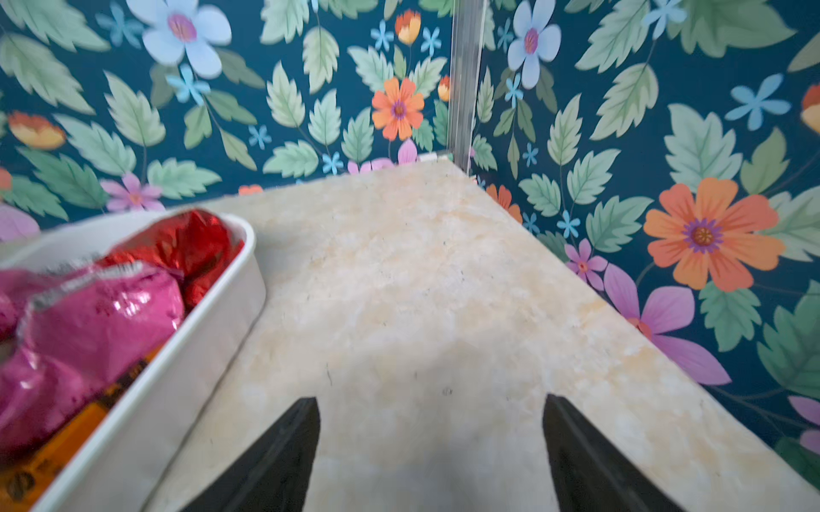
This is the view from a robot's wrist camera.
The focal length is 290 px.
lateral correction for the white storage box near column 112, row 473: left
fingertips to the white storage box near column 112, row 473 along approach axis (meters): 0.011
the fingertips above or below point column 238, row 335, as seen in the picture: below
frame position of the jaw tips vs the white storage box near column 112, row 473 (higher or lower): higher
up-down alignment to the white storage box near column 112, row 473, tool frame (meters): 0.054 down
